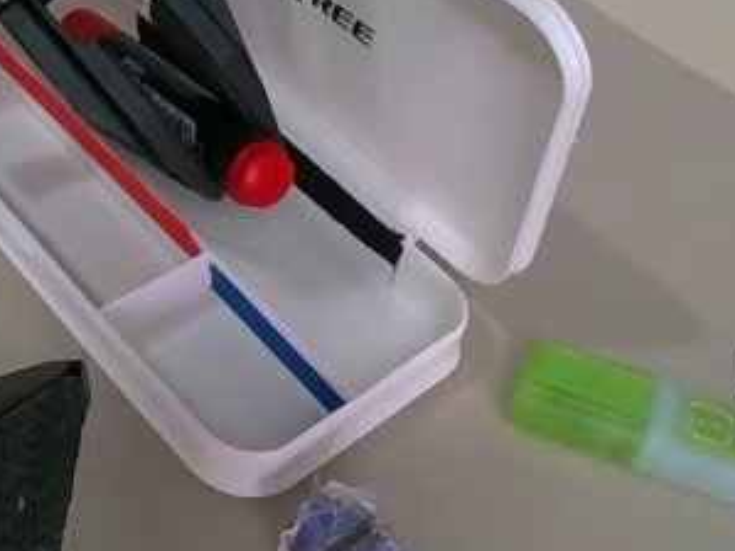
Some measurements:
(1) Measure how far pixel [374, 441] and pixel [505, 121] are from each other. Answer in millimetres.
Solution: 81
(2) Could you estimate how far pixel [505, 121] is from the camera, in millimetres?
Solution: 204
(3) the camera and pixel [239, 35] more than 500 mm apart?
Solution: No
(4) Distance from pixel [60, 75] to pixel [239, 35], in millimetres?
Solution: 46
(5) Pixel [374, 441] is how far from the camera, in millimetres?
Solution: 231
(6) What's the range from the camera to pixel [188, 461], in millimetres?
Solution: 218
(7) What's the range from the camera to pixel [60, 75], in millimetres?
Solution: 240
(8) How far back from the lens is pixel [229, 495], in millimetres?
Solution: 216
